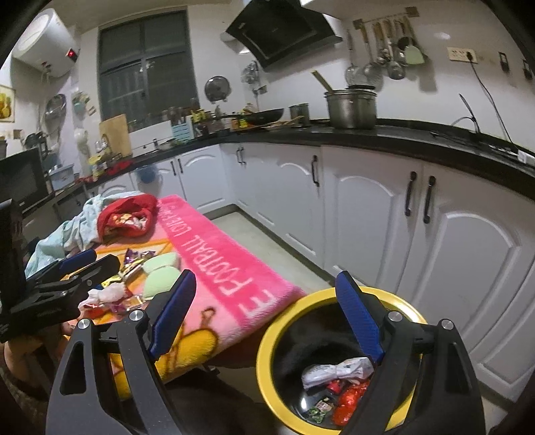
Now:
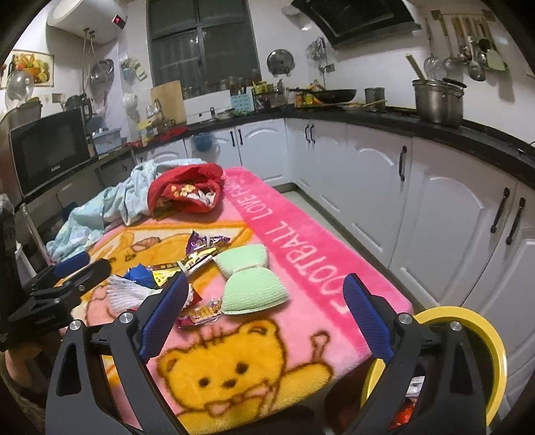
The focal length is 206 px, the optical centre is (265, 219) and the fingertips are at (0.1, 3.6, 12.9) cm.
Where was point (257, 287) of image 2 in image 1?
[164, 279]
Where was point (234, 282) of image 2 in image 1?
[151, 279]
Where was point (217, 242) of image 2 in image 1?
[145, 255]
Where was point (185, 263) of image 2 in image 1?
[122, 271]
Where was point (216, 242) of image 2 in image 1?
[145, 255]
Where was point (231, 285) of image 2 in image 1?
[149, 281]
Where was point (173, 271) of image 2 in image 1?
[115, 278]
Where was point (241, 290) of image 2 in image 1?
[155, 283]
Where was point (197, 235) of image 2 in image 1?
[131, 251]
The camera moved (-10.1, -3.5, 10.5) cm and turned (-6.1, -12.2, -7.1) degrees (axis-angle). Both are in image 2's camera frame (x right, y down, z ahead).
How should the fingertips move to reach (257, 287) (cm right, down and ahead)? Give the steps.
Match in image 1: (164, 279)
Lens distortion: too large to triangulate
Depth by eye ≈ 24.4 cm
Right of the camera ≈ -1.0 cm
Down from the camera ≈ 8.3 cm
From the fingertips = (right, down, depth) - fingertips = (-1.0, 8.3, 24.4) - (0.1, 3.6, 12.9) = (-1.1, 4.7, 11.5) cm
Would closing now pinch that exact spot? no
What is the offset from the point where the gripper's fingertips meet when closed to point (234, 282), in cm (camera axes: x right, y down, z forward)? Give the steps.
Match in image 1: (151, 279)
Lens distortion: too large to triangulate
Depth by eye ≈ 25.3 cm
Right of the camera ≈ -4.0 cm
Down from the camera ≈ 8.1 cm
From the fingertips = (right, down, depth) - fingertips = (-4.0, 8.1, 25.3) - (0.1, 3.6, 12.9) = (-4.1, 4.5, 12.4) cm
Would closing now pinch that exact spot? no
